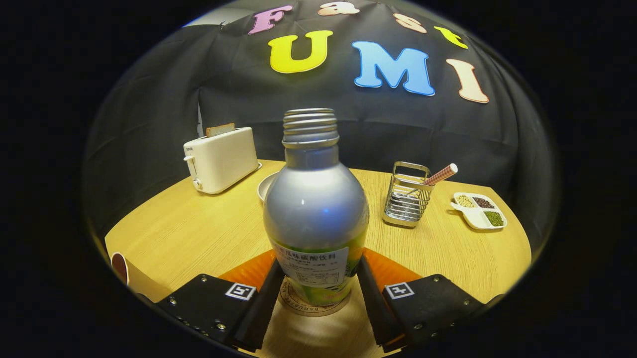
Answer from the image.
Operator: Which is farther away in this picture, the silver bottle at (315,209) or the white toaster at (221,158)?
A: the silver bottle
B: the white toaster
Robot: B
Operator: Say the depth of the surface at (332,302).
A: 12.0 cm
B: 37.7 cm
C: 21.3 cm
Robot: A
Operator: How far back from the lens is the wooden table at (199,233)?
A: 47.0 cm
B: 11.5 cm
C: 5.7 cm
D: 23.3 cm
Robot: D
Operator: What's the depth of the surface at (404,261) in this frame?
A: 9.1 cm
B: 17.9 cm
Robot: B
